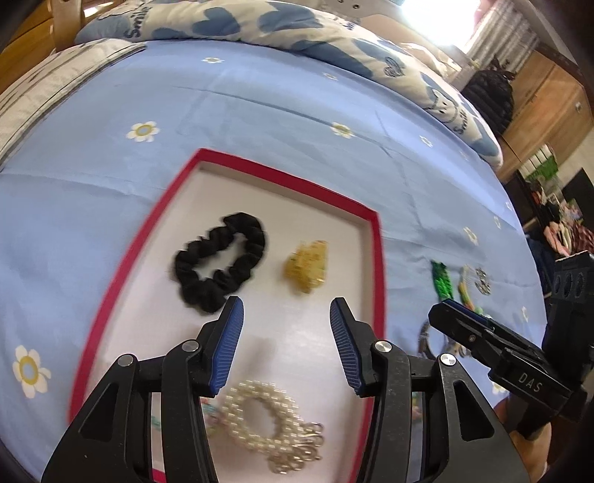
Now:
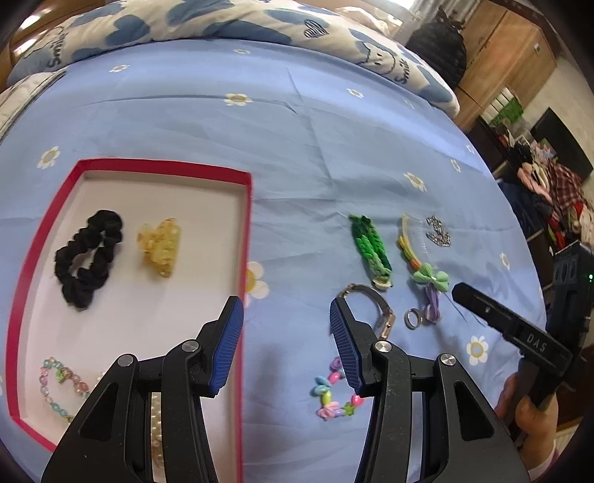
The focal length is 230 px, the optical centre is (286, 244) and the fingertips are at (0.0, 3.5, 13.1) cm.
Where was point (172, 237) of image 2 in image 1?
[325, 259]
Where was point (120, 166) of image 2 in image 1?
[250, 169]
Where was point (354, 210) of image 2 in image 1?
[433, 256]
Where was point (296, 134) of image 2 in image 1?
[394, 179]
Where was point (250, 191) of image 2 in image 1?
[378, 229]
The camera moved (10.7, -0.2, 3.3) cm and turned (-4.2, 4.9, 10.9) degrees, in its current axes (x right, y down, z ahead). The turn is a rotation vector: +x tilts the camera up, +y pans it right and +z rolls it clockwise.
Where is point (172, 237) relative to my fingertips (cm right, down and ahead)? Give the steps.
Match in image 1: (325, 259)
Lens distortion: too large to triangulate
Depth ≈ 16.8 cm
Right of the camera ≈ -9.1 cm
Down from the camera ≈ -0.5 cm
From the fingertips = (right, down, depth) - fingertips = (-9.1, -0.5, 16.8) - (0.0, 3.5, 13.1) = (-9.1, -4.0, 3.7) cm
Would the fingertips close on that exact spot? no
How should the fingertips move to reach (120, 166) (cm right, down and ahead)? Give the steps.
Match in image 1: (250, 169)
Lens distortion: too large to triangulate
Depth ≈ 18.9 cm
Right of the camera ≈ -17.9 cm
Down from the camera ≈ -8.4 cm
From the fingertips = (right, down, depth) - fingertips = (-17.9, -8.4, 18.9) - (0.0, 3.5, 13.1) = (-17.9, -11.9, 5.8) cm
Would the fingertips close on that exact spot? no
